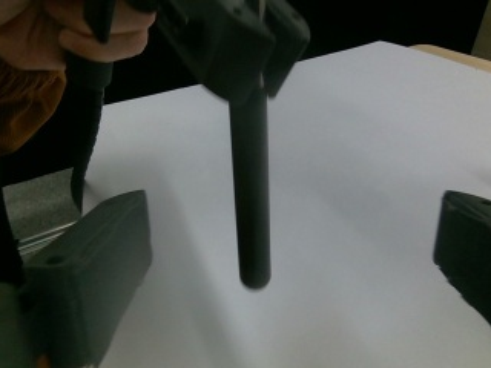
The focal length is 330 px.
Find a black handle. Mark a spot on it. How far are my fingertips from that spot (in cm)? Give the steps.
Where the fingertips would meet: pixel (289, 202), depth ≈ 11.2 cm
Black handle: pixel (250, 190), depth ≈ 10.8 cm
Ahead = object depth - fingertip depth = 10.8 - 11.2 = -0.4 cm
Right of the fingertips ≈ -1.3 cm
Down from the fingertips ≈ -0.4 cm
Straight-line distance = sqrt(ahead^2 + right^2 + down^2) = sqrt((-0.4)^2 + (-1.3)^2 + (-0.4)^2) = 1.4 cm
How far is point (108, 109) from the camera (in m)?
0.463
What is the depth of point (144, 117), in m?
0.426
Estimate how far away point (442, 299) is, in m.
0.188
